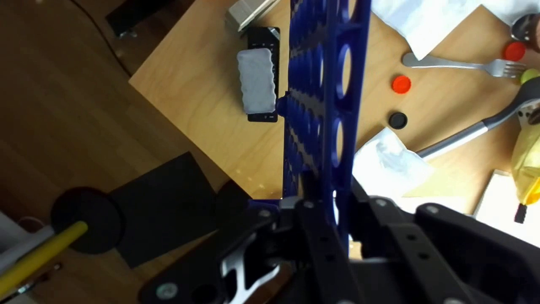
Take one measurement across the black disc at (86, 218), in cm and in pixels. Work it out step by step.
Actual size ≈ 34.3 cm
Edge pixels: (62, 194), (114, 246)
Apparent size = √((114 − 62)² + (246 − 194)²) = 74 px
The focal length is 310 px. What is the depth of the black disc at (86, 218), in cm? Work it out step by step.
Distance = focal length × actual size ÷ apparent size = 310 × 34.3 ÷ 74 = 143.7 cm
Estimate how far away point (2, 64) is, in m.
1.319
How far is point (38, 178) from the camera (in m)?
1.461
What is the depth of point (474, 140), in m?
0.561
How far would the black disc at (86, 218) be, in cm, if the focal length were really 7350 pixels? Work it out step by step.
Distance = focal length × actual size ÷ apparent size = 7350 × 34.3 ÷ 74 = 3406.8 cm
